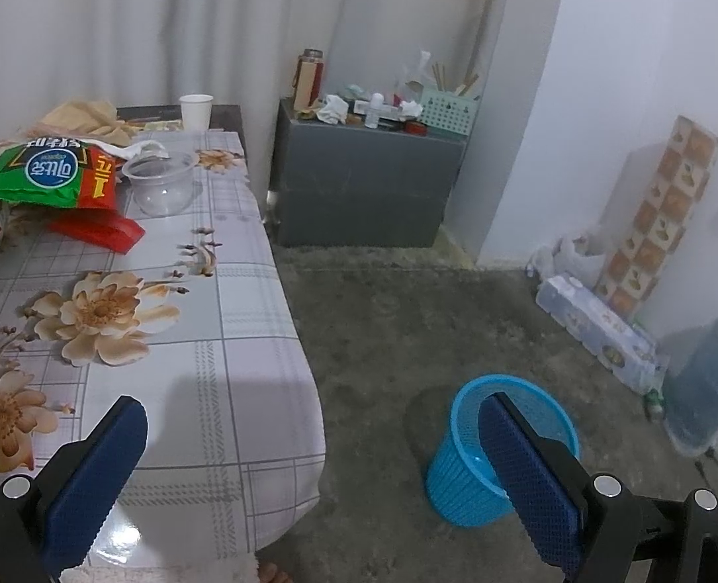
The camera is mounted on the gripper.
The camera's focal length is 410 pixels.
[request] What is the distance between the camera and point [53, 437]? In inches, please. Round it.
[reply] It's 7 in away.
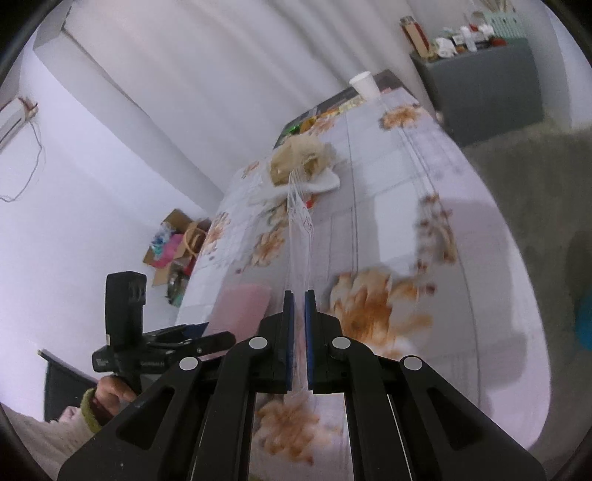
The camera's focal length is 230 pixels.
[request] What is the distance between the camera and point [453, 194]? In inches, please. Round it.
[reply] It's 7 in away.
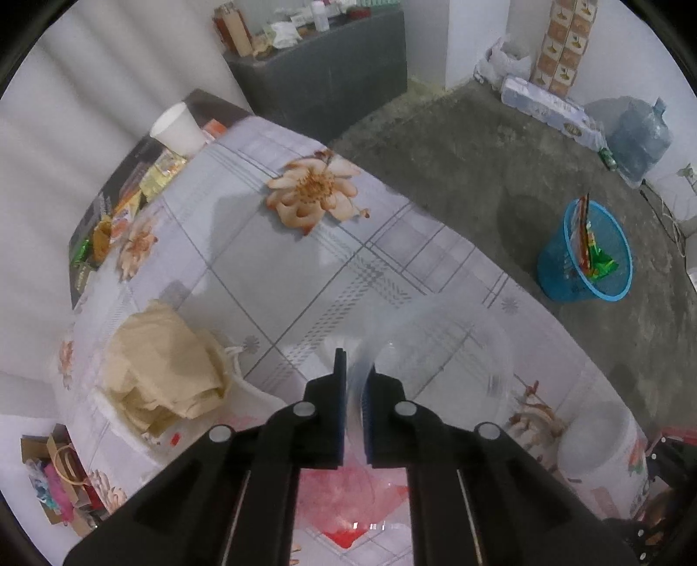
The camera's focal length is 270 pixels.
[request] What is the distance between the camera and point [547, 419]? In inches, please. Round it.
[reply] It's 5 in away.
